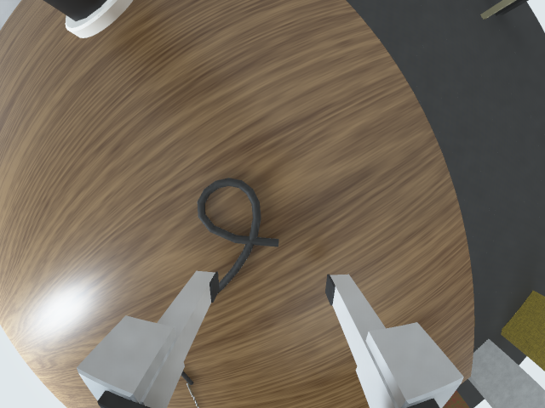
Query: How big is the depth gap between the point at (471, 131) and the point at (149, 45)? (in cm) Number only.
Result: 75.2
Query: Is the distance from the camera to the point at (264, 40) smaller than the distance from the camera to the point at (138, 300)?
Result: Yes
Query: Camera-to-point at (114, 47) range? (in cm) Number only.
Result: 12.8
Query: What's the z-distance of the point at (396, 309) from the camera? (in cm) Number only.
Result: 16.2
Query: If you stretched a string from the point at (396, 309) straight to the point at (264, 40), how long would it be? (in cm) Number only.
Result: 24.1
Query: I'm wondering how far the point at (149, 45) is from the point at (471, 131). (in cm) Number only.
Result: 147.4
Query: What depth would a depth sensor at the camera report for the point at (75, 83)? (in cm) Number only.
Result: 13.2
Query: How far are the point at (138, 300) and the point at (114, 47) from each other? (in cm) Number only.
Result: 22.6
